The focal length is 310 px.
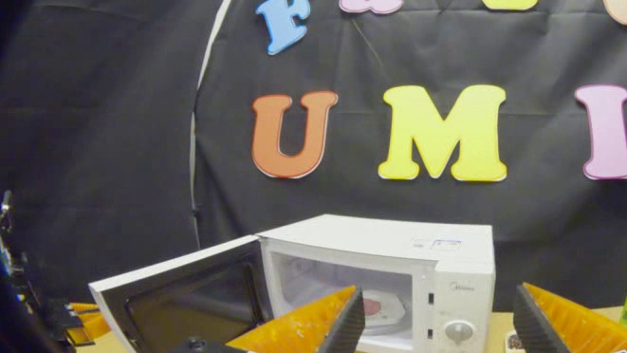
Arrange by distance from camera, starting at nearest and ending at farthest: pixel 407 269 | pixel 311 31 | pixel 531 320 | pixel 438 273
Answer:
1. pixel 531 320
2. pixel 438 273
3. pixel 407 269
4. pixel 311 31

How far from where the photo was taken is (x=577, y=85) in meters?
0.54

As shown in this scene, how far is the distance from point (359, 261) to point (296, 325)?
1.146 feet

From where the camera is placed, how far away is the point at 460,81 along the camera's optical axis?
2.416 feet

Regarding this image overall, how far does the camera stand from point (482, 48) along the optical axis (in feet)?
2.29

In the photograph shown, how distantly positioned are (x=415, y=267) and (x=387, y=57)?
725 millimetres

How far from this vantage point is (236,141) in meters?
1.06

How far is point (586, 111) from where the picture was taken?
52.4 cm

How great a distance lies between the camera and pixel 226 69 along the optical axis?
1106 mm

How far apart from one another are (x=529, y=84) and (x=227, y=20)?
1.21m

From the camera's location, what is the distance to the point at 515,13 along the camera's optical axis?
2.090ft

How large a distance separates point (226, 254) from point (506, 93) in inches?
31.27

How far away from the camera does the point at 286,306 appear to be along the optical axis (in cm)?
56.7

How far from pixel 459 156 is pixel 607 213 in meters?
0.45

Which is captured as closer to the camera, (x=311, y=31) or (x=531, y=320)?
(x=531, y=320)

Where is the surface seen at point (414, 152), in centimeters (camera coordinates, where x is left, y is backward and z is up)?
(-27.3, -79.5, 7.6)

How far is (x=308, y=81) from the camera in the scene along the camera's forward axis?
968mm

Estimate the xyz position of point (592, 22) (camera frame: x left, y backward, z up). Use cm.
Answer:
(-75.5, -49.1, 54.7)

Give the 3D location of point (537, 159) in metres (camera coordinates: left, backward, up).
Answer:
(-0.546, -0.600, 0.048)

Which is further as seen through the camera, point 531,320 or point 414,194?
point 414,194

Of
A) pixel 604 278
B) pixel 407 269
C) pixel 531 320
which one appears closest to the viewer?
pixel 531 320

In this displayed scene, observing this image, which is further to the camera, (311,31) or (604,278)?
(311,31)

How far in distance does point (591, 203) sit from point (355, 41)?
89.5cm
